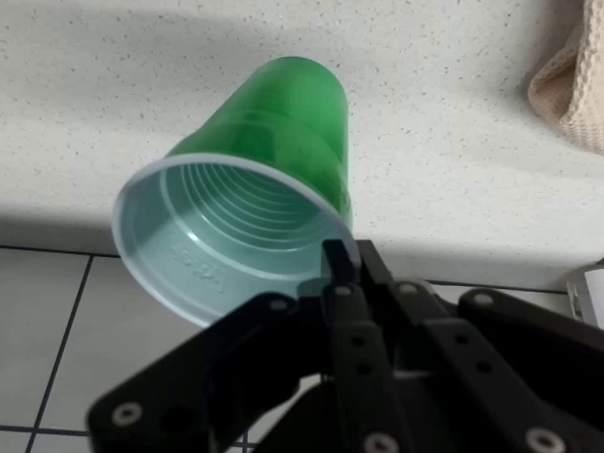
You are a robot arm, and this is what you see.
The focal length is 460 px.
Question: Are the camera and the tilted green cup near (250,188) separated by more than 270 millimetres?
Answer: No

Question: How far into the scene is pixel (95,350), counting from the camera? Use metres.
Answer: 0.501 metres

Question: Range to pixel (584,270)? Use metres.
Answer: 0.558 metres

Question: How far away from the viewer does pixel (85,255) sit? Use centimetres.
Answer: 56.8 centimetres

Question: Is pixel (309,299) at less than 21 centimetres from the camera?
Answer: Yes

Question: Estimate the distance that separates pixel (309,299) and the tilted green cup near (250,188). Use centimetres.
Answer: 8.8 centimetres

